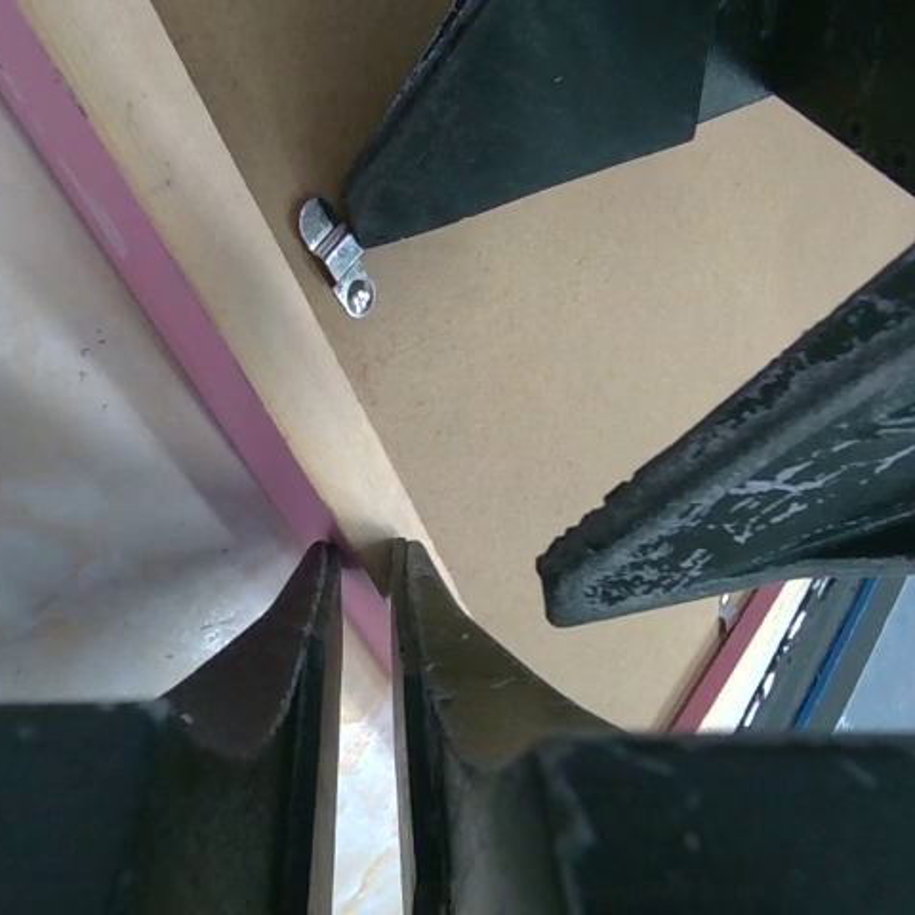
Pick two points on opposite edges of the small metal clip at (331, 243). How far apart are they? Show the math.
True size ≈ 2.3 cm
Endpoints: (307, 202), (370, 309)
Apparent size = √((370 − 307)² + (309 − 202)²) = 124 px
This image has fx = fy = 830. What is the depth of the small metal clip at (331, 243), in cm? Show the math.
Distance from the camera = focal length × true size / apparent size = 830 × 2.3 / 124 = 15.4 cm
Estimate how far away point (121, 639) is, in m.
0.138
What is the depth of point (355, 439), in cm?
13.6
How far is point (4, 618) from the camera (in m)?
0.123
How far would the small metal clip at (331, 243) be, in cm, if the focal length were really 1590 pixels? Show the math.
Distance from the camera = focal length × true size / apparent size = 1590 × 2.3 / 124 = 29.5 cm
